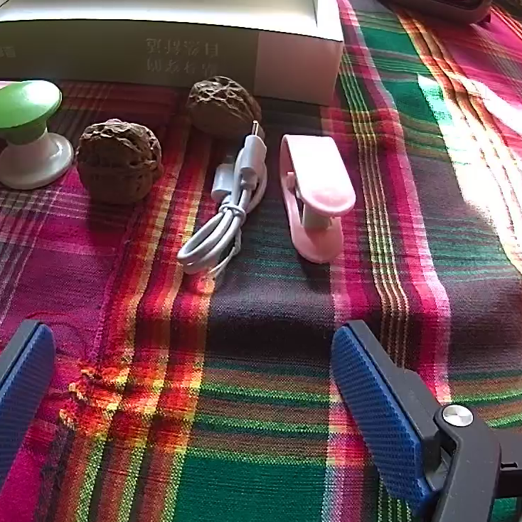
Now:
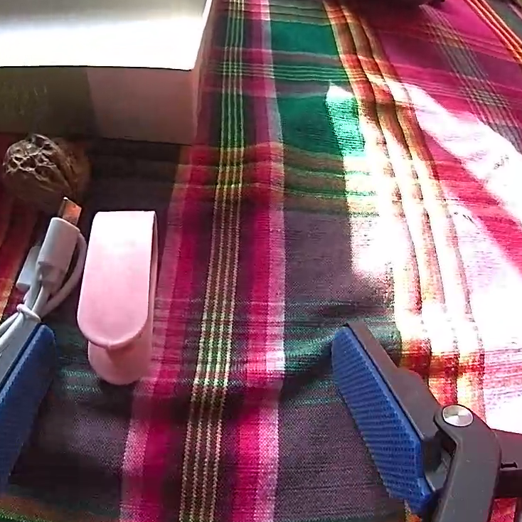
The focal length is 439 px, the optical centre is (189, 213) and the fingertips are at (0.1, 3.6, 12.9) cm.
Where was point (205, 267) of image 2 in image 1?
[360, 189]
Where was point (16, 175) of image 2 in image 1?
[208, 103]
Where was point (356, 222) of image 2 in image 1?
[458, 167]
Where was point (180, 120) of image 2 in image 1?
[325, 82]
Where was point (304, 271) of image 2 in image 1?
[430, 196]
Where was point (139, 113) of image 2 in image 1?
[293, 74]
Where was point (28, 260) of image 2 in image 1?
[221, 173]
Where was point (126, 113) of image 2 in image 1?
[282, 73]
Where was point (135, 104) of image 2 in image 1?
[291, 66]
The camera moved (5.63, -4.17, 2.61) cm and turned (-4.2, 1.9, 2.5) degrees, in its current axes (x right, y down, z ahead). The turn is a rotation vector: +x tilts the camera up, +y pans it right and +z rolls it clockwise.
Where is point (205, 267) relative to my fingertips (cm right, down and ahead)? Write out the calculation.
Same point in image 1: (360, 189)
Lens distortion: too large to triangulate
Depth ≈ 13.8 cm
Right of the camera = (x - centre x) * depth / focal length = (205 - 189) * 13.8 / 439 = 0.5 cm
Down from the camera = (y - centre y) * depth / focal length = (267 - 213) * 13.8 / 439 = 1.7 cm
From the fingertips = (right, down, depth) - fingertips = (0.5, 1.7, 13.8) - (0.1, 3.6, 12.9) = (0.4, -1.9, 0.9) cm
Would the fingertips close on that exact spot? maybe
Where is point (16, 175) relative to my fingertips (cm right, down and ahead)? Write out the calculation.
Same point in image 1: (208, 103)
Lens distortion: small
With the camera's turn undone = (208, 103) rotated by (4.2, -1.9, -2.5) degrees = (188, 68)
Shift in x = 188 - 16 = 172 px
Pixels from centre = 188 - 189 = -1 px
Depth = (focal length * move right - pixels from centre * move ahead) / shift = (439 * 5.63 - (-1) * 2.61) / 172 = (2471.57 - (-2.61)) / 172 = 2474.18 / 172 = 14.4 cm
Right of the camera ≈ -6.0 cm
Down from the camera ≈ -1.3 cm
From the fingertips = (right, down, depth) - fingertips = (-6.0, -1.3, 14.4) - (0.1, 3.6, 12.9) = (-6.1, -4.9, 1.5) cm
Would the fingertips close on that exact spot? no
